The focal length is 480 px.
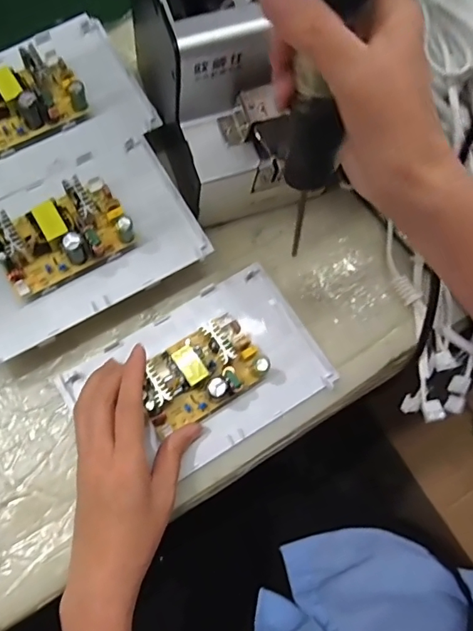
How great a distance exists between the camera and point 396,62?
9.99 inches

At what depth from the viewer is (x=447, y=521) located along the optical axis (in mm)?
864

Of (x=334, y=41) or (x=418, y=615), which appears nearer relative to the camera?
(x=334, y=41)

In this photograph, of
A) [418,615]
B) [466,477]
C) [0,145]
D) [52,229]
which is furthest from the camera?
[466,477]

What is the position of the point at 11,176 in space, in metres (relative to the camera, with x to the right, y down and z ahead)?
(-0.181, -0.111, 0.366)

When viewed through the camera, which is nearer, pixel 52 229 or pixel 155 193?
pixel 52 229

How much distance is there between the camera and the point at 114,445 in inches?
12.20

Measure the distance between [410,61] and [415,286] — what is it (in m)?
0.21

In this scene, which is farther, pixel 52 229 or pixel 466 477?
pixel 466 477

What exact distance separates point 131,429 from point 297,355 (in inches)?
6.18

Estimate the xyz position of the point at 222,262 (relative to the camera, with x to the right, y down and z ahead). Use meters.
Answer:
(-0.015, -0.047, 0.428)

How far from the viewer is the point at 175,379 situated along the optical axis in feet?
1.17

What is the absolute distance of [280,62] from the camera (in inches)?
11.22

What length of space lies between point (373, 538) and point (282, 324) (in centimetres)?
26.6

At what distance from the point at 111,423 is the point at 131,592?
0.11 meters

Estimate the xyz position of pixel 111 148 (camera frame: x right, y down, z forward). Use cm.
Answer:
(-10.4, -13.6, 38.6)

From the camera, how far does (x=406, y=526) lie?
0.86m

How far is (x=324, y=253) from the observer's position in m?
0.44

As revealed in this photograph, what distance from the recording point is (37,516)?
0.34 m

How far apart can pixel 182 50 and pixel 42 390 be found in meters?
0.27

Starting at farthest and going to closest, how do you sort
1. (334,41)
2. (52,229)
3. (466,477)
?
(466,477), (52,229), (334,41)

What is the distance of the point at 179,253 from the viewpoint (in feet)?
1.22

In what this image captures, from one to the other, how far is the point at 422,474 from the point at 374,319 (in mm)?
578
